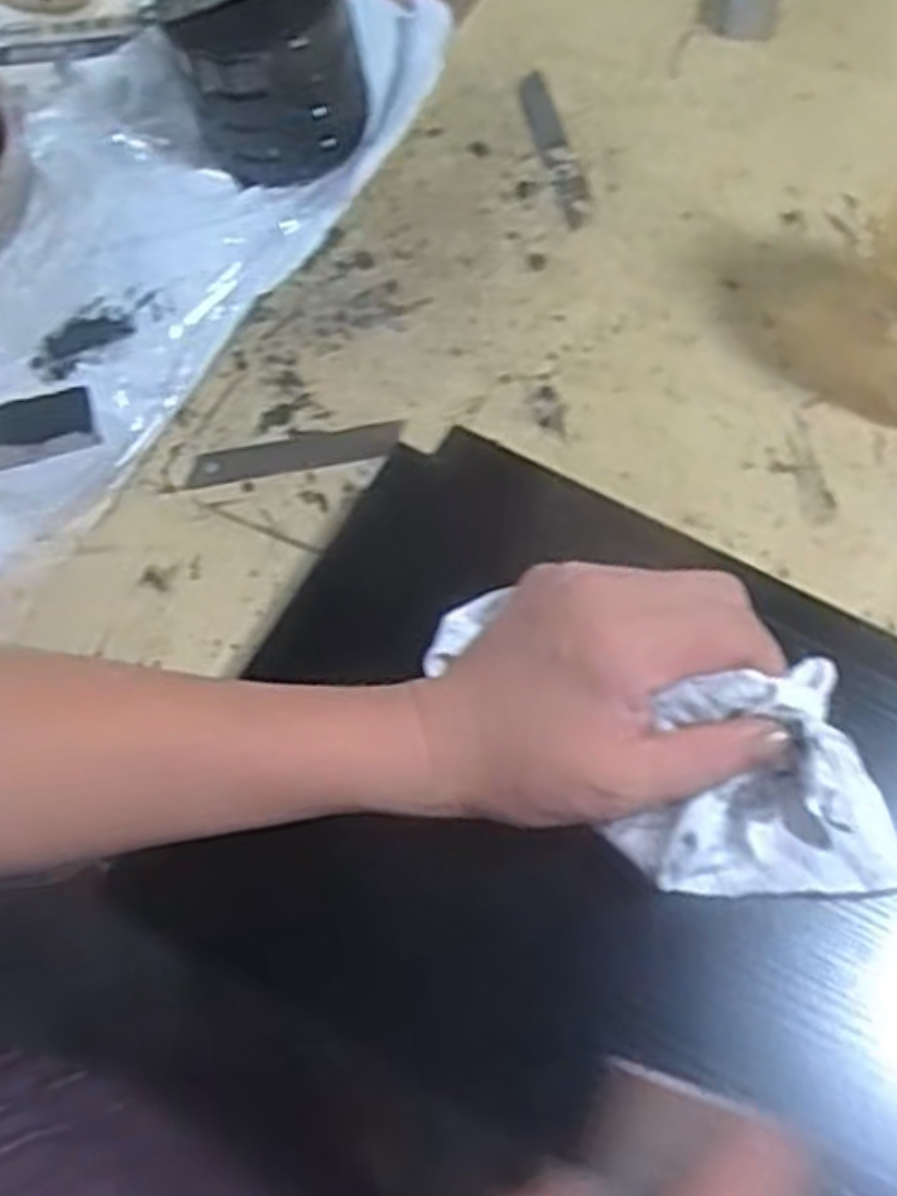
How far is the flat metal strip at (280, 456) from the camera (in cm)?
55.0
